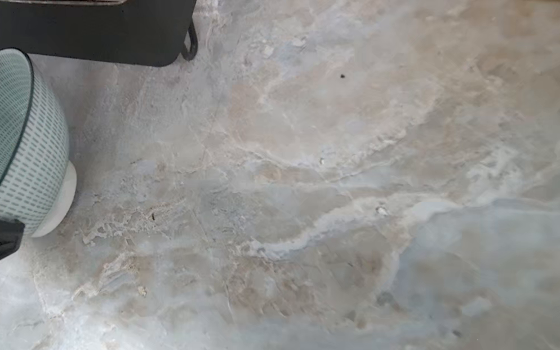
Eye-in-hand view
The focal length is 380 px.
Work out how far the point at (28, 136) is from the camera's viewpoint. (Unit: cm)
Roughly 14.5 cm.

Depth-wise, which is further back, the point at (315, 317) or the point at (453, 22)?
The point at (453, 22).

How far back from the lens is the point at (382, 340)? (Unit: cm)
Roughly 17.9 cm.

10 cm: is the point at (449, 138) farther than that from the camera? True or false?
True.

